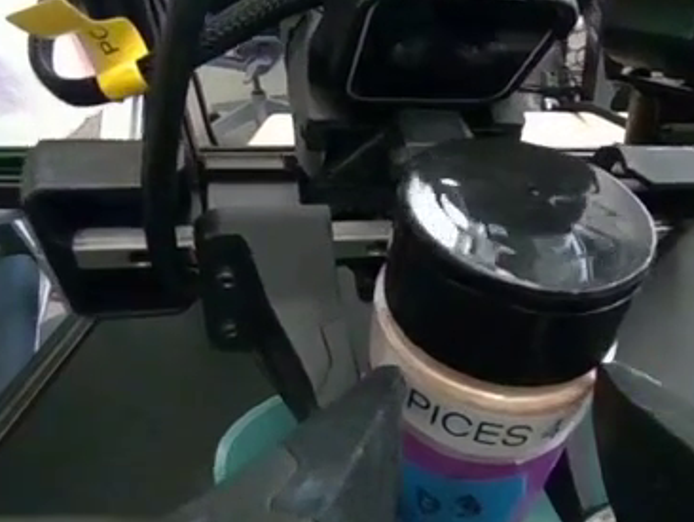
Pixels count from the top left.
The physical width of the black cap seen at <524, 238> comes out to 39 millimeters.
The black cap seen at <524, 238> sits 96 millimeters from the camera.
